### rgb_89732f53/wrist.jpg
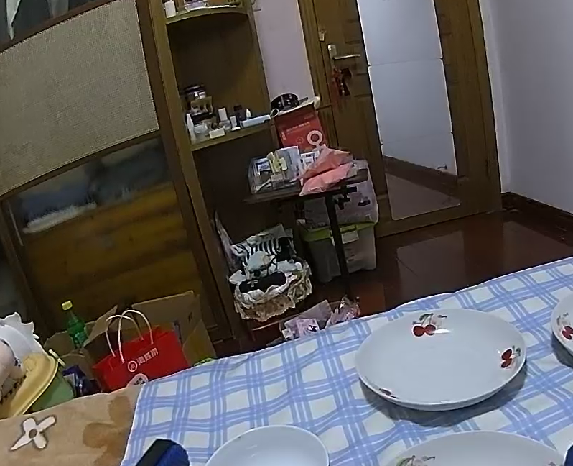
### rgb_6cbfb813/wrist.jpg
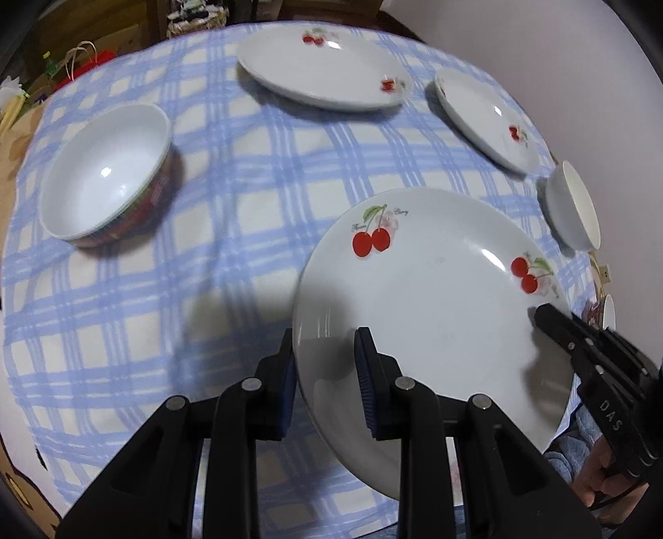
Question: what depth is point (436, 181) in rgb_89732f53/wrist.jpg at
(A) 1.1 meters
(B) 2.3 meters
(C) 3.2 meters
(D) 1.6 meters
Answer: (B)

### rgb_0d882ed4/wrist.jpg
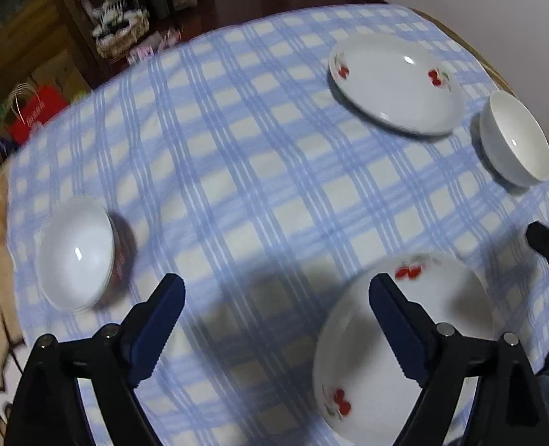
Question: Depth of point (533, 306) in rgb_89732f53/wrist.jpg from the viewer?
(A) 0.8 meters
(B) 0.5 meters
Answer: (B)

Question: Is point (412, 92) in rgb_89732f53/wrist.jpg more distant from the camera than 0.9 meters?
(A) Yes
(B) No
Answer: (A)

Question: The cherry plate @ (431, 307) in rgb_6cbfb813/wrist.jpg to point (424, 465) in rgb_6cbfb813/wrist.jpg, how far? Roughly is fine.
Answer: 0.1 meters.

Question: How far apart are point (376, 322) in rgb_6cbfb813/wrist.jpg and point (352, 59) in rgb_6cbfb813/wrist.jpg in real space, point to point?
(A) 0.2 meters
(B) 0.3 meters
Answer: (B)

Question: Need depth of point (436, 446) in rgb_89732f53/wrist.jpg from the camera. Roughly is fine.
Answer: 0.3 meters.

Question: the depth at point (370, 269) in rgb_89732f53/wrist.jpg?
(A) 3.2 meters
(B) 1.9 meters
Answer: (B)

